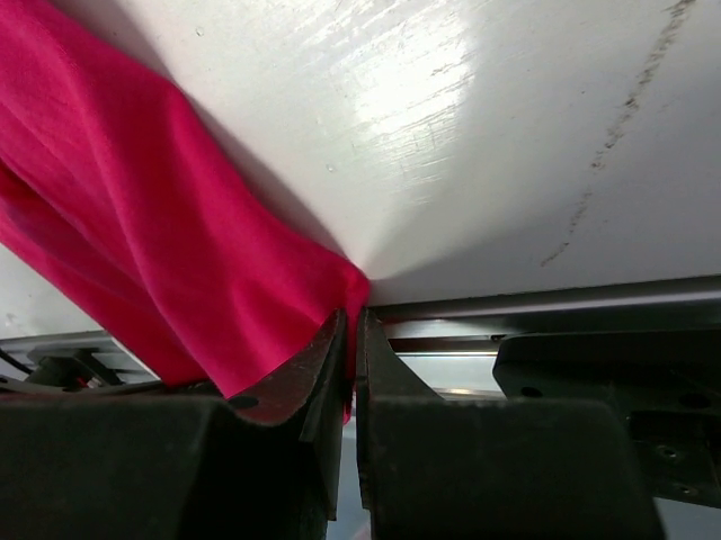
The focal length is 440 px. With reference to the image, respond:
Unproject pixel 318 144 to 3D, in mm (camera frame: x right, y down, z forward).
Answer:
(-13, -32, 115)

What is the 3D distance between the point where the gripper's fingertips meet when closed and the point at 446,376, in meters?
0.043

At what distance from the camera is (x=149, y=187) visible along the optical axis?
0.142 metres

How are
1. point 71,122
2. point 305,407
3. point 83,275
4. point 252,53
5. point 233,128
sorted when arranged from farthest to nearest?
1. point 83,275
2. point 71,122
3. point 233,128
4. point 252,53
5. point 305,407

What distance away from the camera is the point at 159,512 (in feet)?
0.095

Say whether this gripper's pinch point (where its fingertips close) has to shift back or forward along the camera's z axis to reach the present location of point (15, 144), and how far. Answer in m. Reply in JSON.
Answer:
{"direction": "forward", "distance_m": 0.023}

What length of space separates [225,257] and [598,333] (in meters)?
0.120

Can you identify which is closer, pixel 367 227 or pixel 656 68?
pixel 656 68

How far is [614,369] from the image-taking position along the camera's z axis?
113 mm

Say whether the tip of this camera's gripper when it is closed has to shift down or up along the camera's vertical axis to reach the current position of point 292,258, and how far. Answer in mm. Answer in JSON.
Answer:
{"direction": "up", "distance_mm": 22}

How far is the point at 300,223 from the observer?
0.141 m

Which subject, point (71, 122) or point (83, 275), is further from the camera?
point (83, 275)

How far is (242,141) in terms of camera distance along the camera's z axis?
0.126 meters

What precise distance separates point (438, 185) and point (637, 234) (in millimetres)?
45

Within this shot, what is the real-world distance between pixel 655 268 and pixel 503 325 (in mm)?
44

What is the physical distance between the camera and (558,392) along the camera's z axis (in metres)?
0.128

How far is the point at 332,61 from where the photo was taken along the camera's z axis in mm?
97

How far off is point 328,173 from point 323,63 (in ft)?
0.099

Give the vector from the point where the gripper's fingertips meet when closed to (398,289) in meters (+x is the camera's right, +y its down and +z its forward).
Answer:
(0.015, -0.011, -0.006)

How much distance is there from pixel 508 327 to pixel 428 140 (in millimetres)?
62

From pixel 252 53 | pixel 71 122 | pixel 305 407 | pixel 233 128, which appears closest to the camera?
pixel 305 407

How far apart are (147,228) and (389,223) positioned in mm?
85

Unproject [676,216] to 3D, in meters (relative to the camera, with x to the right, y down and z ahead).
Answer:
(0.062, -0.010, 0.089)

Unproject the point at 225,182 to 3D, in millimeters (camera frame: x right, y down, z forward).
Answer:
(-44, -26, 135)

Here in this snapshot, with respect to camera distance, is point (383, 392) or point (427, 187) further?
point (427, 187)

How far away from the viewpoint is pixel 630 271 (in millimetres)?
102

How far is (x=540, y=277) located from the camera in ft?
0.377
